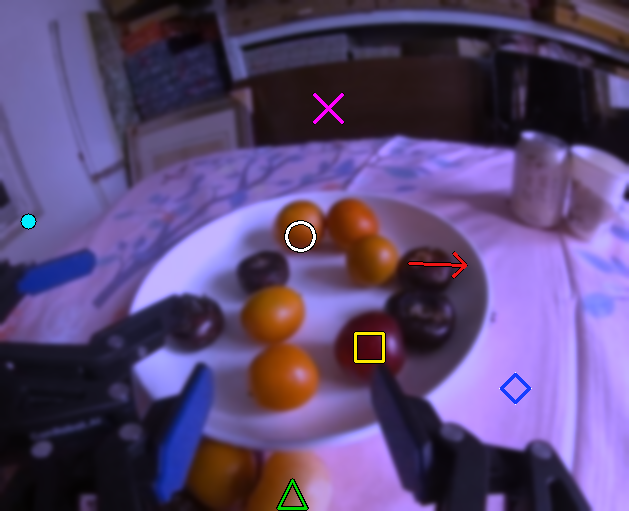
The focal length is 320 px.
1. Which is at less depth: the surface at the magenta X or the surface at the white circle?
the surface at the white circle
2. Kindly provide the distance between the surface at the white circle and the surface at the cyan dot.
I get 1.317 m.
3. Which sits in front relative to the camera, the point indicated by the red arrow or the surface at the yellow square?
The surface at the yellow square, I think.
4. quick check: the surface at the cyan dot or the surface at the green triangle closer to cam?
The surface at the green triangle, I think.
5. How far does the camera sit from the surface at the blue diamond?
Looks like 0.154 m.
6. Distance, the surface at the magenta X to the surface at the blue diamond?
I'd say 1.089 m.
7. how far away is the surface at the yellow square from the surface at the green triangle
roughly 0.080 m
